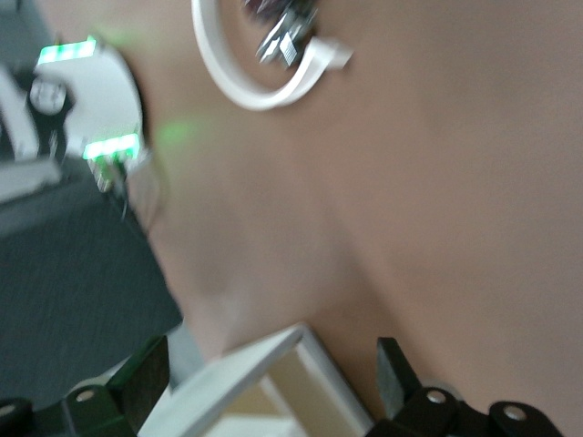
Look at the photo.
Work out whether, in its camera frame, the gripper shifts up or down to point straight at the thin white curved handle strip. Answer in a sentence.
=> Move the hand up.
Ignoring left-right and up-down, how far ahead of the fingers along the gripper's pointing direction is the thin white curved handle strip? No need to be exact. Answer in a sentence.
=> That'd be 121 mm.
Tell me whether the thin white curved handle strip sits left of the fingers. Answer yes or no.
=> no
